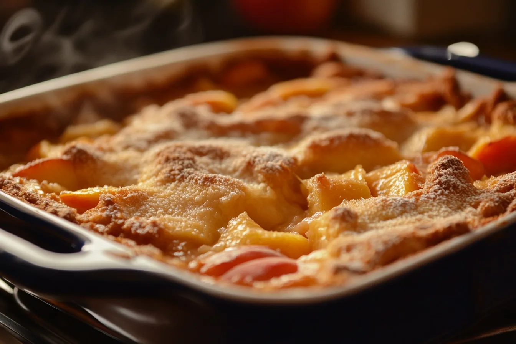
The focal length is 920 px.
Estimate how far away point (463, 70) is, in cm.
64.6
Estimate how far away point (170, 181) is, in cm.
48.9
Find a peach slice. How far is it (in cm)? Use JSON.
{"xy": [261, 237], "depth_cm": 44.3}
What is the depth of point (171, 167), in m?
0.498
